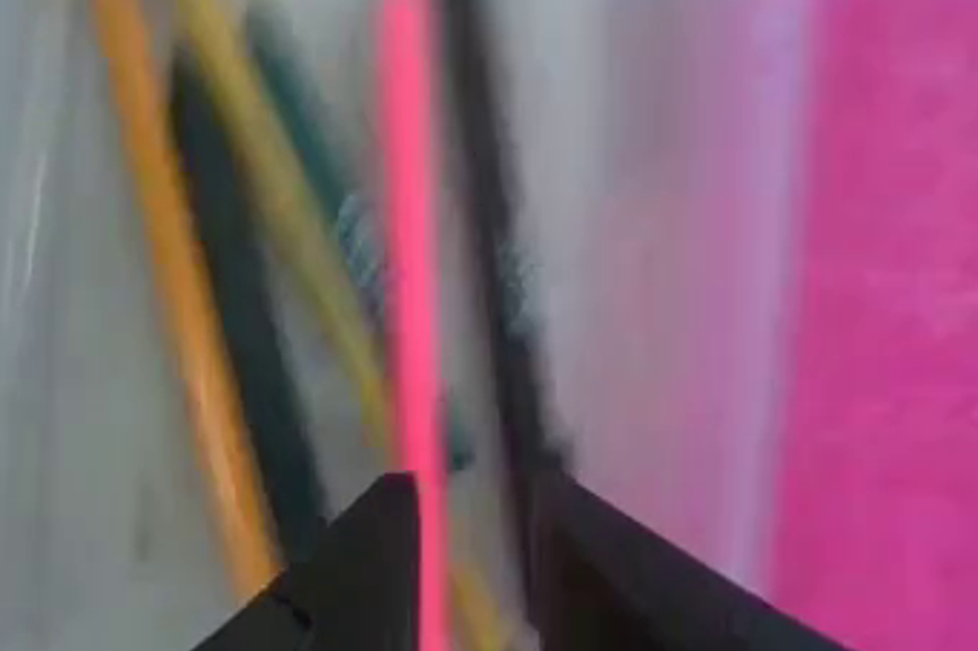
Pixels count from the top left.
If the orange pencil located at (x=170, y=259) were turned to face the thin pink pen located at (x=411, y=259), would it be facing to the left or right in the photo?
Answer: right
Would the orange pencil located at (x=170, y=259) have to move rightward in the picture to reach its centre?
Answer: yes
